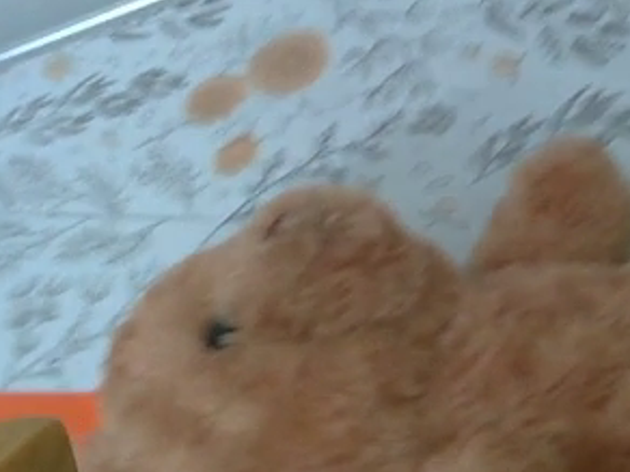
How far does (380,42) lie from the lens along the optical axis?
404 millimetres

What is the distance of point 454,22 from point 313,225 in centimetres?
19.0

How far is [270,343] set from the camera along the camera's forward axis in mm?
243

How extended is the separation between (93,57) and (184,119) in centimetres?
8.1

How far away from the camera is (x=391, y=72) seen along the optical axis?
393 mm

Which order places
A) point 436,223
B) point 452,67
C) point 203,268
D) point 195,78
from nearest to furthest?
point 203,268 < point 436,223 < point 452,67 < point 195,78

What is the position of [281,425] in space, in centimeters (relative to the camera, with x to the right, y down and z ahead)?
(-0.8, 5.0, 23.8)

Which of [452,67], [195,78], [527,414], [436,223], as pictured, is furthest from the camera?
[195,78]

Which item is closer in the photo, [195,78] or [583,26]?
[583,26]

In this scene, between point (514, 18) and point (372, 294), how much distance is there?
7.91 inches

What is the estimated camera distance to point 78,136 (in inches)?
17.33

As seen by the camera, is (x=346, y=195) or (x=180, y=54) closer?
(x=346, y=195)

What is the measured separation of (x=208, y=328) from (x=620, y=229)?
145 millimetres

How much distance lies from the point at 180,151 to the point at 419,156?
11.8 centimetres

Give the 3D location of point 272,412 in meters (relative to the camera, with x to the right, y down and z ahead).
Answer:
(-0.011, 0.047, 0.239)

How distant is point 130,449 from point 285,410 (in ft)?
0.183

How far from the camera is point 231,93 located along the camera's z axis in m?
0.420

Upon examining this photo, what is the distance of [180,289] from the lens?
10.88 inches

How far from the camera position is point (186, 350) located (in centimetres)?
25.8

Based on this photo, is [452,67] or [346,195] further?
[452,67]

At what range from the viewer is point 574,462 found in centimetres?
20.3

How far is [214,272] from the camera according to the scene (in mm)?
266

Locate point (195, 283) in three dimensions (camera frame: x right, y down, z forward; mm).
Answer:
(-36, 14, 274)
